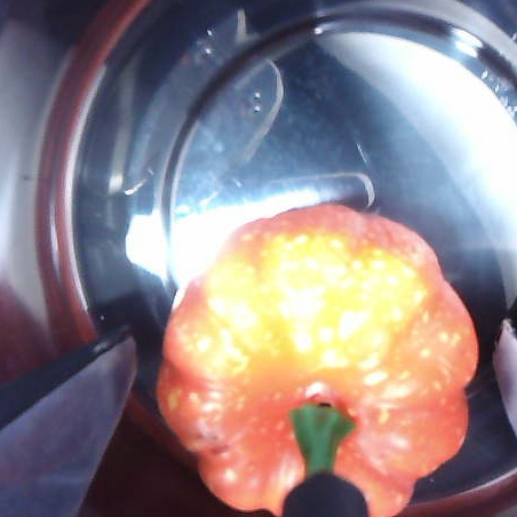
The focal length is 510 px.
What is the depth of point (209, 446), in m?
0.105
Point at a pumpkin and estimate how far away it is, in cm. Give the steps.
Pixel: (319, 362)
Endpoints: (164, 339), (468, 382)
Size in pixels = sqrt((468 - 164)^2 + (382 - 339)^2) = 307 px
True size ≈ 6.3 cm
Distance from the camera = focal length * true size / size in pixels = 510 * 6.3 / 307 = 10.5 cm
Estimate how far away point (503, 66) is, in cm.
14.3
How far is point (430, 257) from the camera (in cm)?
11.5
